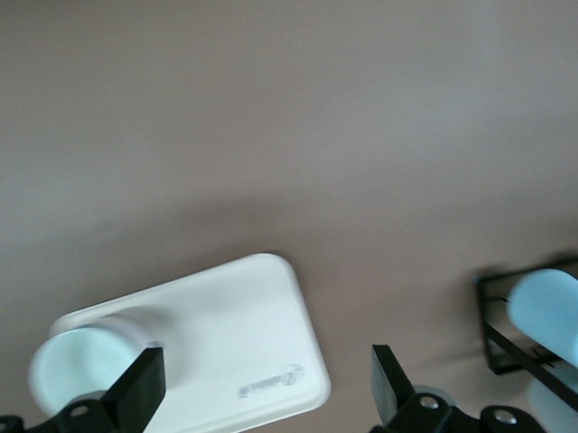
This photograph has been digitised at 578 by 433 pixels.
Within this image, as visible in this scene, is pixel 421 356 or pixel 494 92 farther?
pixel 421 356

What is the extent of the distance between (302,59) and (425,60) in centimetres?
14.1

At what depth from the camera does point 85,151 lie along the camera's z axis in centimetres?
41.1

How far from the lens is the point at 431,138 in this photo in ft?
1.36

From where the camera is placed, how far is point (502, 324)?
449 mm

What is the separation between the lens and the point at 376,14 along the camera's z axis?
1.285 ft

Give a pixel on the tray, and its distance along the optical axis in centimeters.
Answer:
[236, 343], 45.0 centimeters

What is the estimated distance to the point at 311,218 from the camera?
42.7cm

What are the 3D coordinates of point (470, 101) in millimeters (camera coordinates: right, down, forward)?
(209, -140, 408)

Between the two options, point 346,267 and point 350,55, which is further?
point 346,267

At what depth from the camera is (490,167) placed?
1.377 ft

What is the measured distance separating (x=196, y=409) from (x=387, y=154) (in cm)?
41.2

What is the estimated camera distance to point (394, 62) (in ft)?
1.31

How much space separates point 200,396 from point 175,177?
0.948 ft

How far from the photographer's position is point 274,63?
0.40 meters

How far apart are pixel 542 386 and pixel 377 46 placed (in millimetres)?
430

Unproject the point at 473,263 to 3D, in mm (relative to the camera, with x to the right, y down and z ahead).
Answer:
(229, 55, 438)

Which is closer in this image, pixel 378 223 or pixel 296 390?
pixel 378 223
